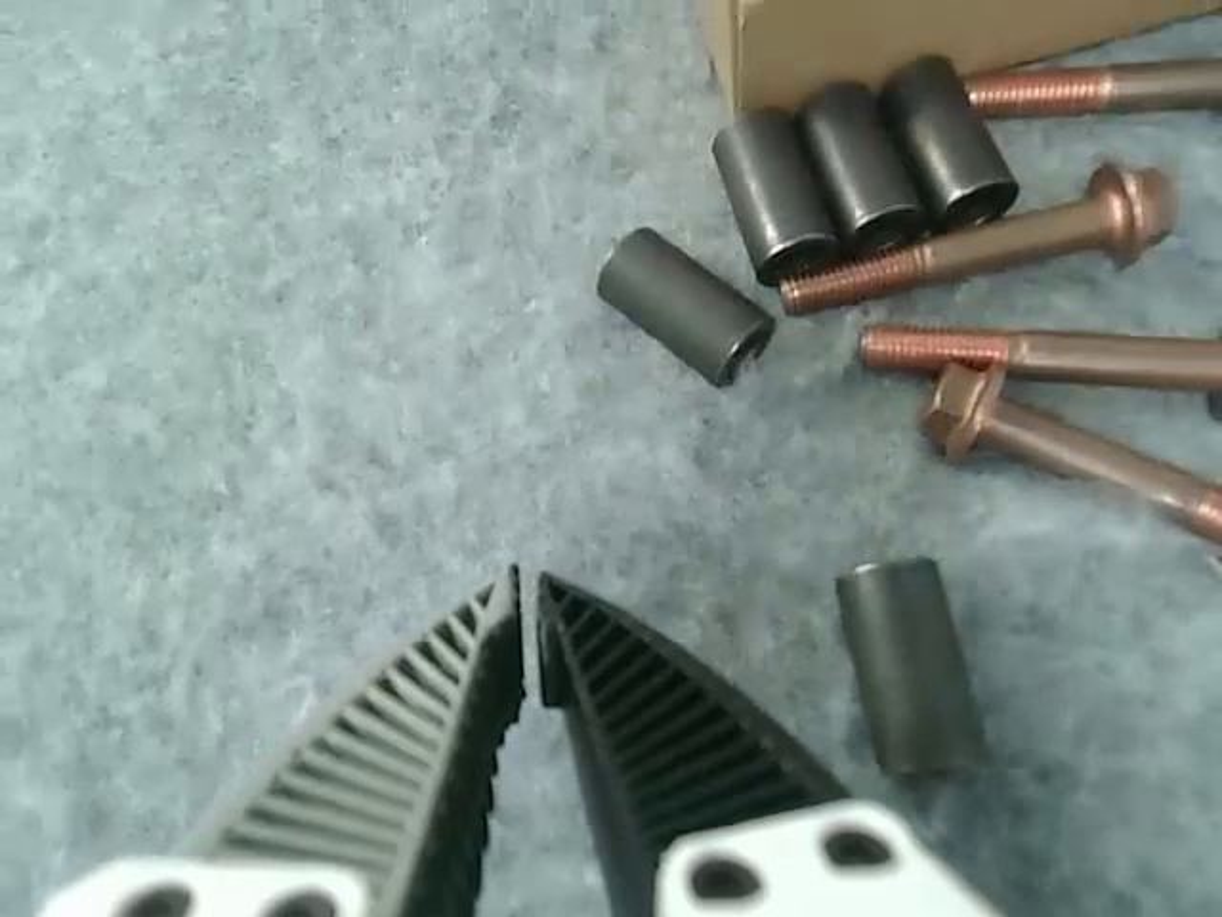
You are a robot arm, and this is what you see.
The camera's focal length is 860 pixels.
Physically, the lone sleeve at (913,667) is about 3.3 cm in length.
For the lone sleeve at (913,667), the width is 1.7 cm.
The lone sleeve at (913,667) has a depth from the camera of 13.8 cm.
